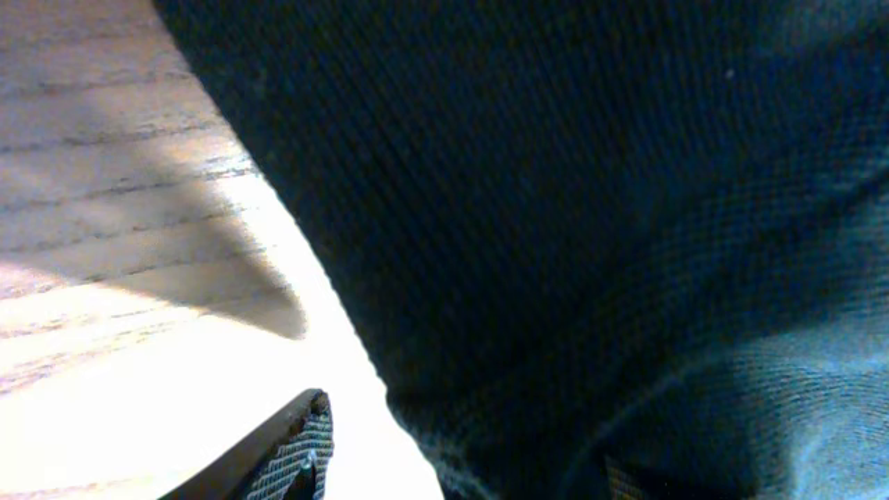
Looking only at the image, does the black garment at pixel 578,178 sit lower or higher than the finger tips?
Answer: Higher
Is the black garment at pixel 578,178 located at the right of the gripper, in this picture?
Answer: Yes
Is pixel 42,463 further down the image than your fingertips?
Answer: Yes
